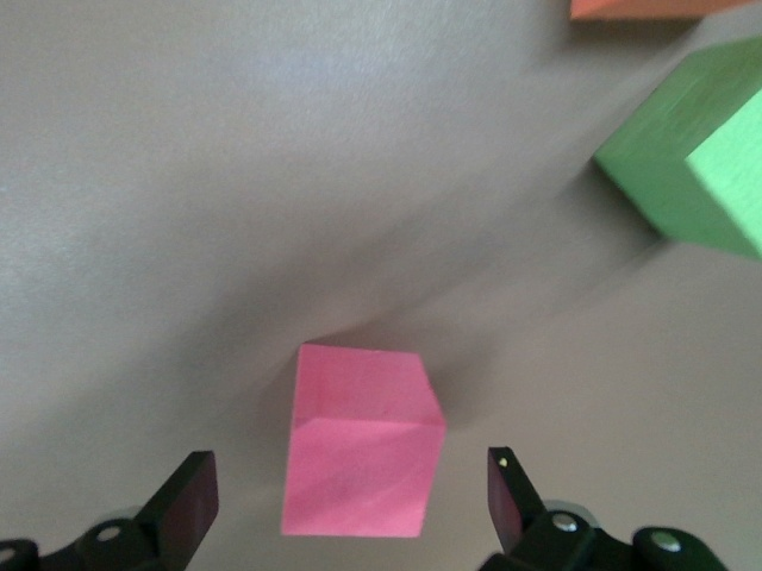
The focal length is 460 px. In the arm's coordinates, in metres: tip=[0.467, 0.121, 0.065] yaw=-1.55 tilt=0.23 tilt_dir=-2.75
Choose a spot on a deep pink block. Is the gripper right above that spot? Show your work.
Deep pink block: pixel (369, 427)
Spot straight below the gripper: (352, 435)
Error right in the picture ≈ 0.006 m
Error up in the picture ≈ 0.002 m
Picture right, in the arm's axes = (cos(yaw), sin(yaw)) = (cos(-1.55), sin(-1.55)) = (0.021, -1.000)
Picture up, in the arm's axes = (-sin(yaw), cos(yaw)) = (1.000, 0.021)
Move = error right · picture right + error up · picture up = 0.006 · (0.021, -1.000) + 0.002 · (1.000, 0.021) = (0.002, -0.006) m
New position = tip + move = (0.467, 0.121) + (0.002, -0.006) = (0.469, 0.115) m
Distance to move = √(0.002² + (-0.006)²) = 0.006 m
Lined up (within 0.02 m)? 0.006 < 0.02, so yes
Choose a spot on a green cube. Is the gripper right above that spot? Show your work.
Green cube: pixel (684, 157)
Spot straight below the gripper: (352, 435)
Error right in the picture ≈ 0.117 m
Error up in the picture ≈ 0.100 m
Picture right, in the arm's axes = (cos(yaw), sin(yaw)) = (cos(-1.55), sin(-1.55)) = (0.021, -1.000)
Picture up, in the arm's axes = (-sin(yaw), cos(yaw)) = (1.000, 0.021)
Move = error right · picture right + error up · picture up = 0.117 · (0.021, -1.000) + 0.100 · (1.000, 0.021) = (0.102, -0.115) m
New position = tip + move = (0.467, 0.121) + (0.102, -0.115) = (0.569, 0.006) m
Distance to move = √(0.102² + (-0.115)²) = 0.154 m
Lined up (within 0.02 m)? 0.154 ≥ 0.02, so no
